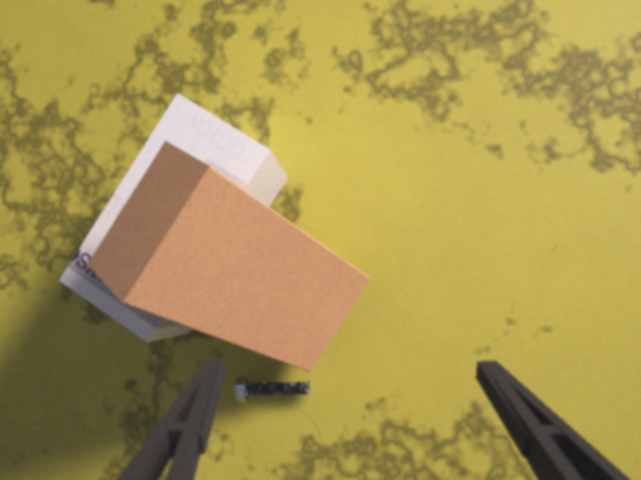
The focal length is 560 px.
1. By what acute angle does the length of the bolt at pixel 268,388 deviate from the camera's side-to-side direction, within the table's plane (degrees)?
3°
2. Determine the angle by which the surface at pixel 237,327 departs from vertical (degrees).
34°
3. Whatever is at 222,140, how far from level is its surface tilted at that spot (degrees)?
0°
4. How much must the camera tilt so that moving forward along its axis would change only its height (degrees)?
7°
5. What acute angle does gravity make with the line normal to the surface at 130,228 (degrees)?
34°
